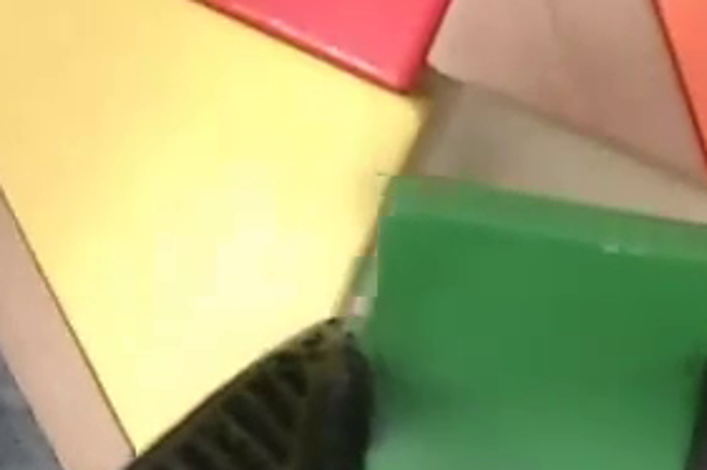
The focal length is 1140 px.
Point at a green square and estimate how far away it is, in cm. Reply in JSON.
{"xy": [539, 333], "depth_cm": 11.3}
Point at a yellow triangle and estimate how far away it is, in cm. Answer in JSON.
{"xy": [192, 169], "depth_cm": 13.1}
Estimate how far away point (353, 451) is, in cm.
11.3
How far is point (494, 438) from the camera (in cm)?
11.7
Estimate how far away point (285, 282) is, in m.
0.134
